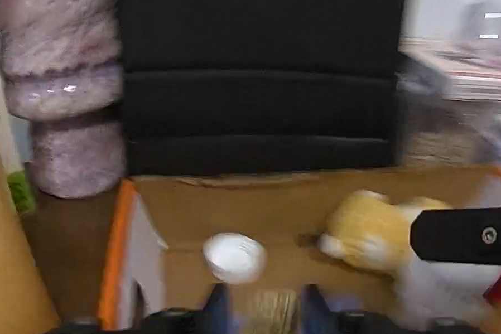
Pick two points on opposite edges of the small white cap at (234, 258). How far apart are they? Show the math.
Actual size ≈ 4.2 cm
Edges: (234, 232), (234, 285)
Size in the image = 285 - 232 = 53 px
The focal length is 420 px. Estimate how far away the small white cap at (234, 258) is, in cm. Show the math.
Distance from the camera = focal length * actual size / size in the image = 420 * 4.2 / 53 = 33.3 cm
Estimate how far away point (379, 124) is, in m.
0.38
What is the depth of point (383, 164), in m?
0.41
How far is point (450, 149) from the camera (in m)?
0.41
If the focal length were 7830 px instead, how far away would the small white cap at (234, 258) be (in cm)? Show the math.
Distance from the camera = focal length * actual size / size in the image = 7830 * 4.2 / 53 = 620.5 cm
